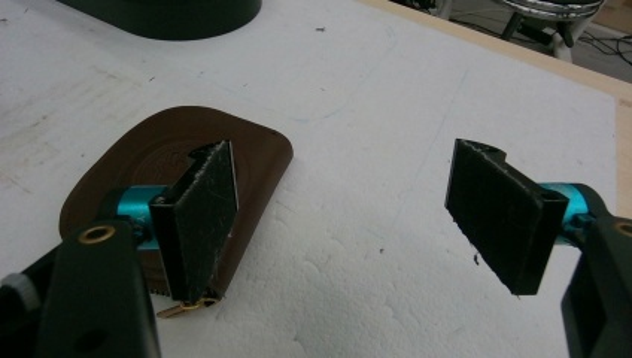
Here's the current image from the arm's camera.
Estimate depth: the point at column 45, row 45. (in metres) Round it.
Looks like 0.26 m.
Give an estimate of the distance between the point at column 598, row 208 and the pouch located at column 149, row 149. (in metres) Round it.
My estimate is 0.19 m.
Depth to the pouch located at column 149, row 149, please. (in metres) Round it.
Estimated at 0.17 m.
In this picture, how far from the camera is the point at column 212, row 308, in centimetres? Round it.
Roughly 15 cm.
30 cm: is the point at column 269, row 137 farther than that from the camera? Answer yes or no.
No
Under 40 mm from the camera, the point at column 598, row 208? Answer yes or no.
No
